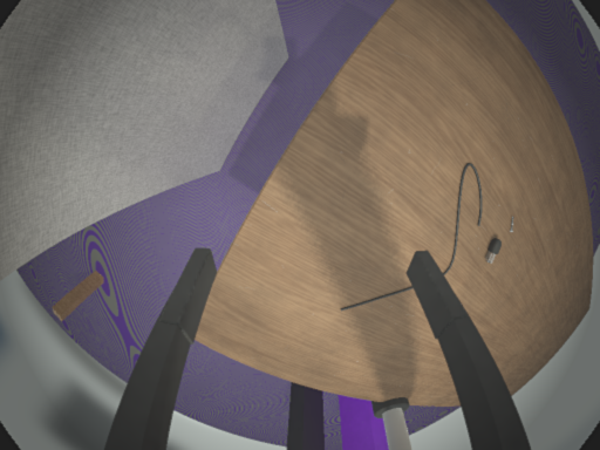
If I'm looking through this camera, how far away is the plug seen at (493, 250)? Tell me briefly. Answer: Estimated at 220mm.
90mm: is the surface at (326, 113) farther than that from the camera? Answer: yes
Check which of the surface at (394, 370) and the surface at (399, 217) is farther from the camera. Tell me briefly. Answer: The surface at (394, 370) is the farther one.
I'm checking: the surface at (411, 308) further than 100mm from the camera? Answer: yes
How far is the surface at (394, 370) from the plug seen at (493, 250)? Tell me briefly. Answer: About 272mm, straight-line.
